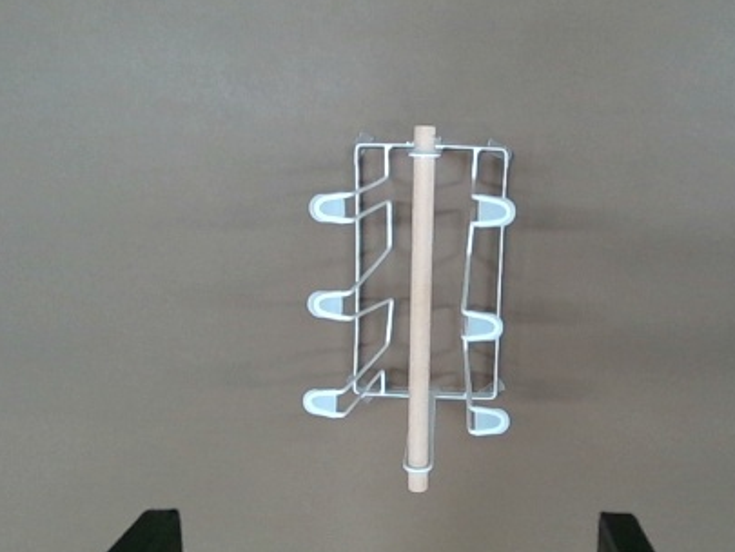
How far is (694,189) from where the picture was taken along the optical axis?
23.38 inches

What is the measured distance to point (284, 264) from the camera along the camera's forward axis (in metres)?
0.652

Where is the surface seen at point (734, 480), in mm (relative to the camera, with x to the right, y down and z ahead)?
(352, 196, 639)

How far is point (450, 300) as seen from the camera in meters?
0.637

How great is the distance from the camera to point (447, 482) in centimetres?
67.4

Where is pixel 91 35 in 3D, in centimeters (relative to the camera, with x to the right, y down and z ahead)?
(-23.7, -20.8, 63.4)

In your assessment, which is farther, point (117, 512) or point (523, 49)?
point (117, 512)

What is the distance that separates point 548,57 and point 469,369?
28.4cm

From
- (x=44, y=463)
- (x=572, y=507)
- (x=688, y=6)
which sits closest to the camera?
(x=688, y=6)

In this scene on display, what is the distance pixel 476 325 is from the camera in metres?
0.480

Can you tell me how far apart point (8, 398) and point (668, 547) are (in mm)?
662

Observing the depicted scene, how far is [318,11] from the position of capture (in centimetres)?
60.6

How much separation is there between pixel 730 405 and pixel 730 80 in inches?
11.60

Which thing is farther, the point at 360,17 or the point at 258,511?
the point at 258,511

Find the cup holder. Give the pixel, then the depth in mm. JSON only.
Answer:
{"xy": [412, 291], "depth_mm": 464}

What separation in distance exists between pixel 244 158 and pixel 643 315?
1.266 feet

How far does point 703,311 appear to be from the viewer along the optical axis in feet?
2.010

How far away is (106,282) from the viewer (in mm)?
676
